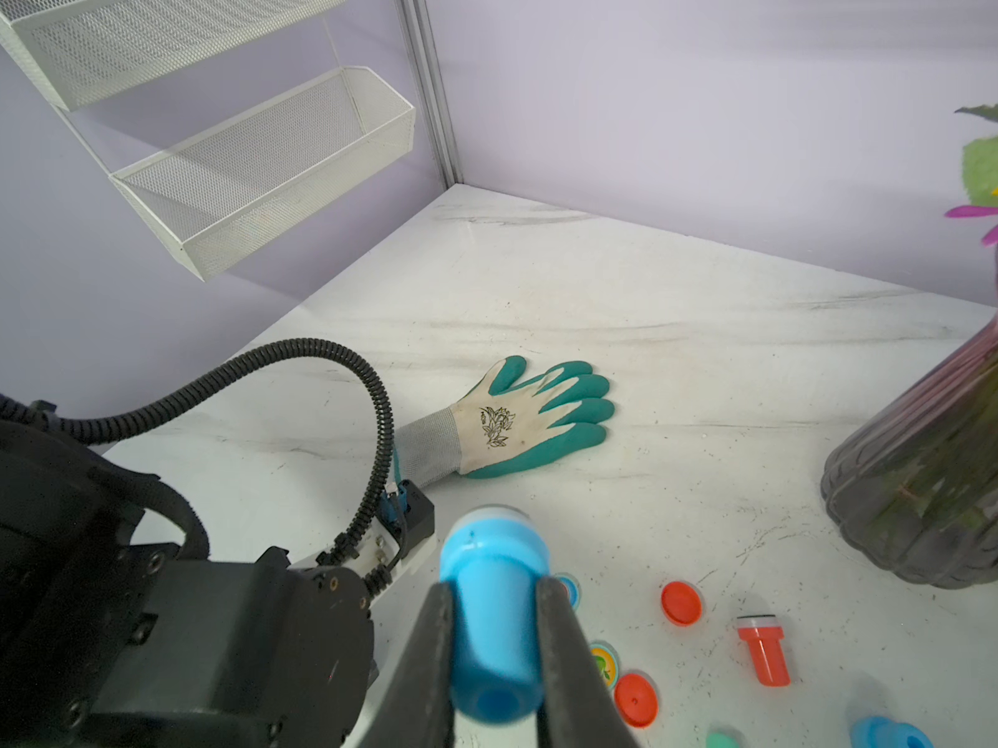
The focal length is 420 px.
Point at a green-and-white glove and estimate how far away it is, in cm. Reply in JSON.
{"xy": [509, 427], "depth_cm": 41.7}
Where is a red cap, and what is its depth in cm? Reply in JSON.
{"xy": [680, 596], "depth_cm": 30.4}
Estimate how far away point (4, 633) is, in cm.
11.7
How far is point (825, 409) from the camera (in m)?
0.378
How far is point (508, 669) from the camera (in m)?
0.071
